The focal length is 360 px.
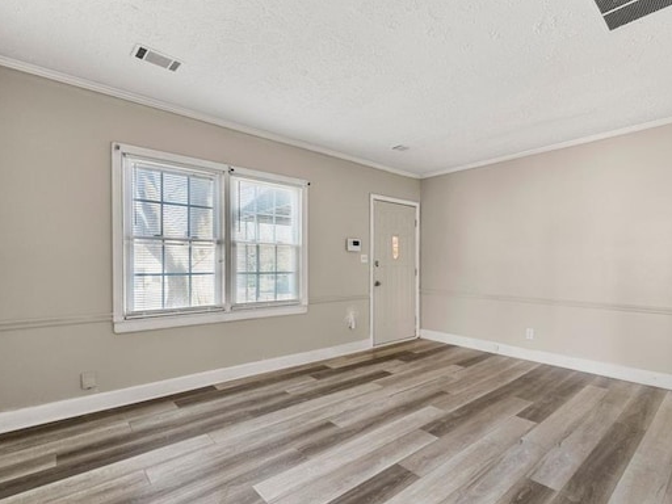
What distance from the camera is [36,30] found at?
8.05 ft

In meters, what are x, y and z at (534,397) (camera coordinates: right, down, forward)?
(1.88, 1.37, 3.18)

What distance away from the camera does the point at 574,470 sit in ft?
6.70

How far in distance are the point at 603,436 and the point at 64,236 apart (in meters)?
4.40

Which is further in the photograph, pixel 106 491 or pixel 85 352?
pixel 85 352

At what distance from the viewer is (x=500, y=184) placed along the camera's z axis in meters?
4.78

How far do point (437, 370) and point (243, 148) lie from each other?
10.9ft

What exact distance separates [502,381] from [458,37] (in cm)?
321

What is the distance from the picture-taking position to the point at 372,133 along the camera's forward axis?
4.03 meters

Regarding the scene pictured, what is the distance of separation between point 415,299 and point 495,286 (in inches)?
53.6

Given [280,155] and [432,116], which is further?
[280,155]

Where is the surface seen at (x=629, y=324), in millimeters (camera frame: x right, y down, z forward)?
(3171, 786, 3579)

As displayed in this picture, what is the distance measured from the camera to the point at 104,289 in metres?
3.15

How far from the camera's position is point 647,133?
351 centimetres

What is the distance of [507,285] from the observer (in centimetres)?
467

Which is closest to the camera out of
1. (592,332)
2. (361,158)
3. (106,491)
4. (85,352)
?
(106,491)

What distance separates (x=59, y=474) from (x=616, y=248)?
16.9ft

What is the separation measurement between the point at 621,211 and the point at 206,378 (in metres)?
4.73

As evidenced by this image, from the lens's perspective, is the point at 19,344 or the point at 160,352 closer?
the point at 19,344

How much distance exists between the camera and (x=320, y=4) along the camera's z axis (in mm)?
2056

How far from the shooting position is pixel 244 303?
3.95 m

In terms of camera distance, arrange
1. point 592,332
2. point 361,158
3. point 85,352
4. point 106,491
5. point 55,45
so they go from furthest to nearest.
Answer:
point 361,158 → point 592,332 → point 85,352 → point 55,45 → point 106,491

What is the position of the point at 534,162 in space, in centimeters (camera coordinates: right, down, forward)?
(257, -116, 442)
